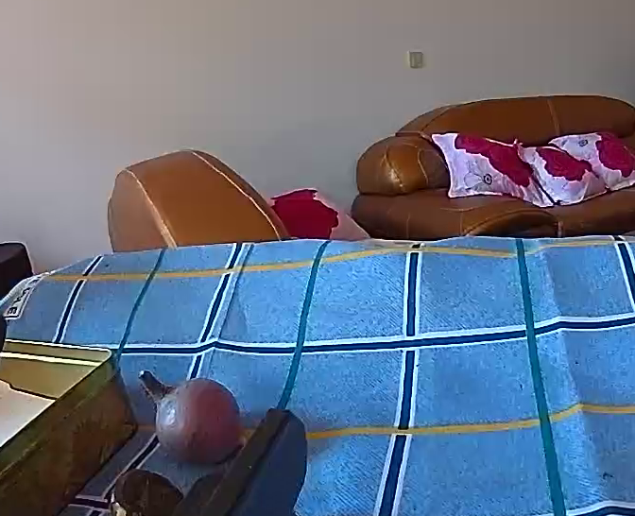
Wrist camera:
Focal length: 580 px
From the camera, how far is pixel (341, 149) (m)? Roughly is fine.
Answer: Maybe 2.84 metres.
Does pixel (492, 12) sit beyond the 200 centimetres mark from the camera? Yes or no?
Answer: Yes
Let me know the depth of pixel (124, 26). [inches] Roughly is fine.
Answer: It's 93 inches away.
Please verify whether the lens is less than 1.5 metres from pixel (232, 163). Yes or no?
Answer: No
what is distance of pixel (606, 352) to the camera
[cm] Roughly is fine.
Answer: Approximately 32 centimetres.
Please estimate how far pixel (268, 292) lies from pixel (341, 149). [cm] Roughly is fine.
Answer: 247 centimetres
